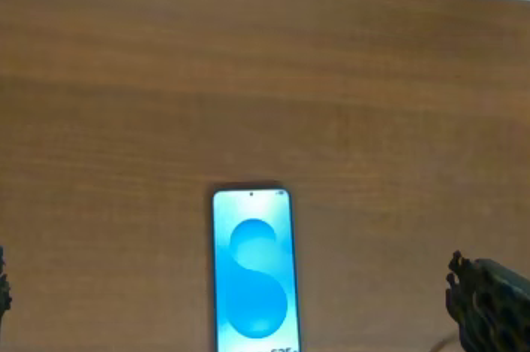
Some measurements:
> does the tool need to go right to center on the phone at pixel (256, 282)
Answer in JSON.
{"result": true}
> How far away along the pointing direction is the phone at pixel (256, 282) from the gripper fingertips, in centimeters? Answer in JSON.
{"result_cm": 25.5}
